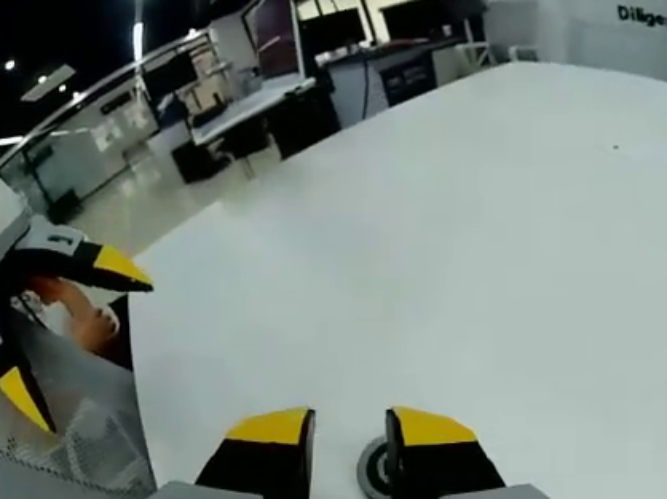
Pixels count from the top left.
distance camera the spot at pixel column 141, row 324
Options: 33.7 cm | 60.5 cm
33.7 cm
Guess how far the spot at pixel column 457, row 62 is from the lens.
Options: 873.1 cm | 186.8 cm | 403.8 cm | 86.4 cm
186.8 cm
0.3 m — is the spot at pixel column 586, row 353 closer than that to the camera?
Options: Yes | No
Yes
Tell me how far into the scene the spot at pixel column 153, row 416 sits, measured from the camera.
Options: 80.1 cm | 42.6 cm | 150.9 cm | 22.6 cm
22.6 cm
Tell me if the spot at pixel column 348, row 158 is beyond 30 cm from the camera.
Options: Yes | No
Yes
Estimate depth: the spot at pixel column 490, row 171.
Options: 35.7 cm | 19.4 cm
35.7 cm
